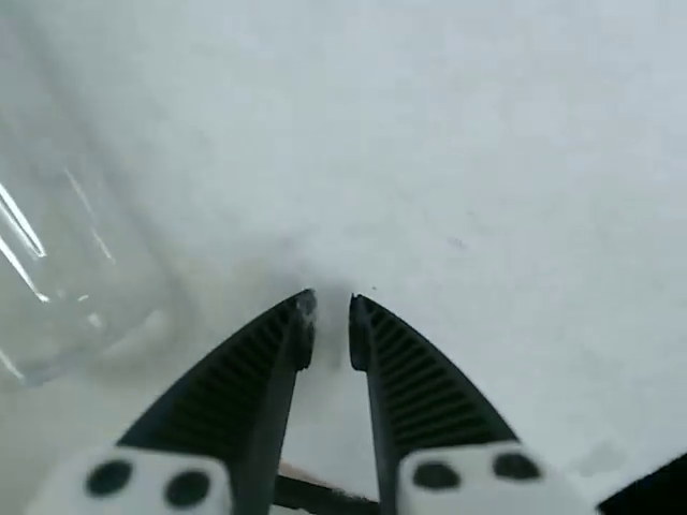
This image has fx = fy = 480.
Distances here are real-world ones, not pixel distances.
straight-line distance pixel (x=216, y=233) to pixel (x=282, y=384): 4.7 cm
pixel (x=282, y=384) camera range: 11.2 cm
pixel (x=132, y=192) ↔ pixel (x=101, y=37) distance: 3.8 cm
